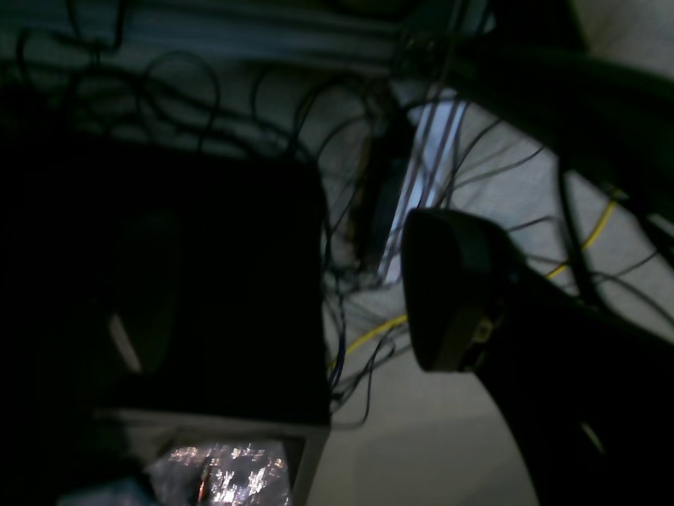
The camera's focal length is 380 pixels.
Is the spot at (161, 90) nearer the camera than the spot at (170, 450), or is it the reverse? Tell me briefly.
Should be the spot at (170, 450).
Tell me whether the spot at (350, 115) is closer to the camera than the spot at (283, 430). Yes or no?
no
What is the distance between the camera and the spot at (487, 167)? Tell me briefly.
The spot at (487, 167) sits about 30 inches away.
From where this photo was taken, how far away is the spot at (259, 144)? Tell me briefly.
Looks like 25 inches.
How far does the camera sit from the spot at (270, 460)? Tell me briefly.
10 inches or so.
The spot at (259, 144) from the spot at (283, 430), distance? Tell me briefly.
roughly 20 inches
